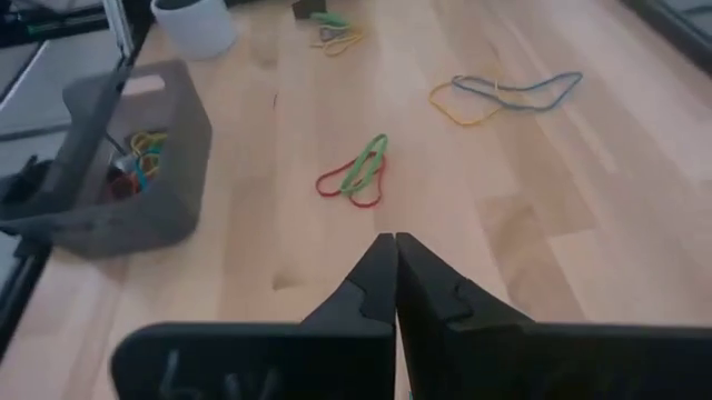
quick q: the surface at [282, 275] under 18 cm from the cam? Return a boolean.
False

Let me know the depth of the surface at [148, 26].
About 62.5 cm

how far away is the surface at [40, 232] from the surface at [148, 26]
About 47.5 cm

Could you estimate how far the surface at [441, 221] is from the camera?
About 32.0 cm

Camera-to-surface at [644, 42] range?
About 43.5 cm

Work out how far the surface at [40, 232] is from the camera's viewpoint.
About 29.7 cm

i need the depth for the surface at [176, 196]
About 31.7 cm

Could you check if the surface at [214, 183] is closer to the camera than 25 cm? Return a boolean.
False

